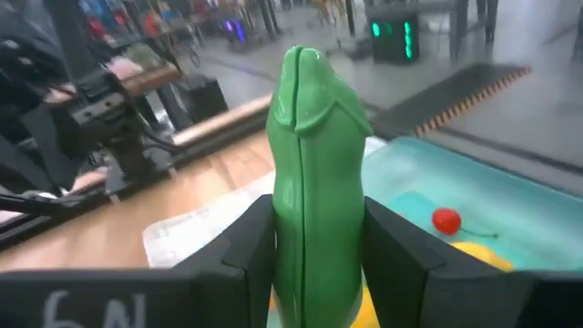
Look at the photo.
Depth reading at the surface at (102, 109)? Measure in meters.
It's 0.30 metres away.
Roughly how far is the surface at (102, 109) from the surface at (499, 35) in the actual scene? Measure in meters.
Close to 3.92 metres.
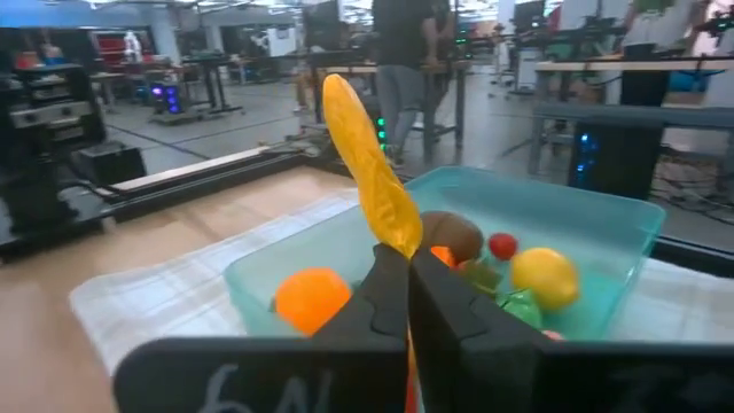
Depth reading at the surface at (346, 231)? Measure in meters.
It's 0.29 metres away.
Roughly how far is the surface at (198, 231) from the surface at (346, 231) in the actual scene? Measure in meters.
Close to 0.24 metres.
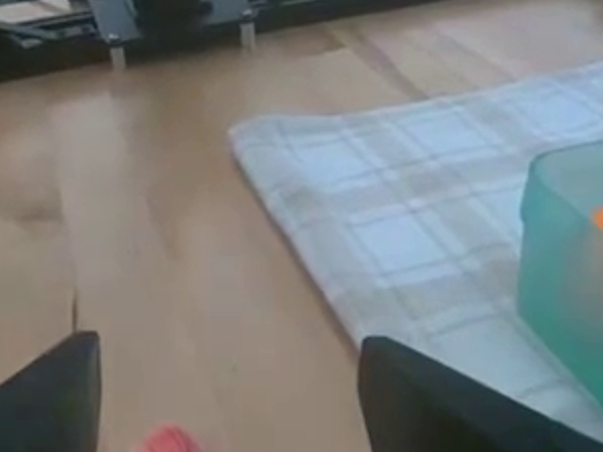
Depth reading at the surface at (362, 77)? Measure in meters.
It's 0.49 metres away.
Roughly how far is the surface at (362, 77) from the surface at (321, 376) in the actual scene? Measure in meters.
Close to 0.27 metres.
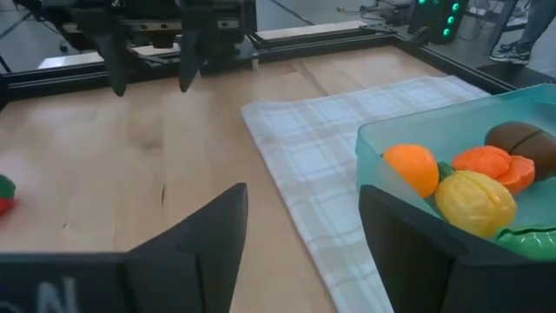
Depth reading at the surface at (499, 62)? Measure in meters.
It's 2.57 metres away.
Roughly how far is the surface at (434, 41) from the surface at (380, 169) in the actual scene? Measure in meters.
Close to 3.39 metres.
